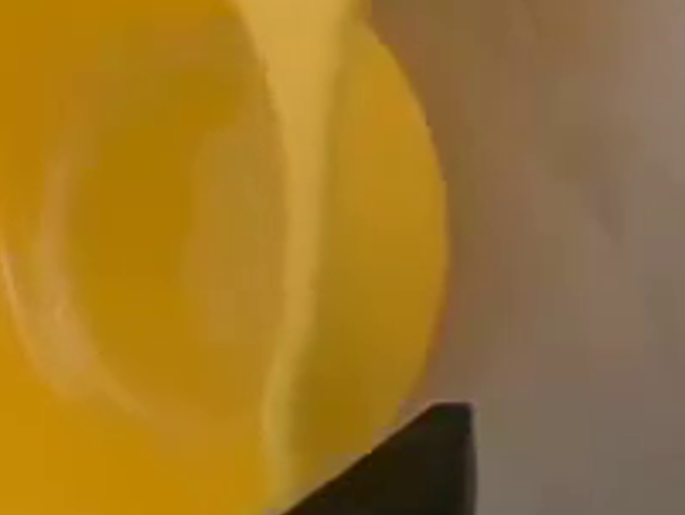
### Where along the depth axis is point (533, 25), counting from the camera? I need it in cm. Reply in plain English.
In this image, the depth of point (533, 25) is roughly 12 centimetres.

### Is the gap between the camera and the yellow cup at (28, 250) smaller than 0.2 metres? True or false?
true

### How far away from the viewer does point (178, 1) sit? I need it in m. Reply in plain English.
The depth of point (178, 1) is 0.13 metres.

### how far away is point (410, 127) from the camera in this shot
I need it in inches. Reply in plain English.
From the viewpoint of this photo, point (410, 127) is 5 inches away.

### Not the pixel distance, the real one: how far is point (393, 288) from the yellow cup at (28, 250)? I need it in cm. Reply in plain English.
The straight-line distance between point (393, 288) and the yellow cup at (28, 250) is 6 centimetres.

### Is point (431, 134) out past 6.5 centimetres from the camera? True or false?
true

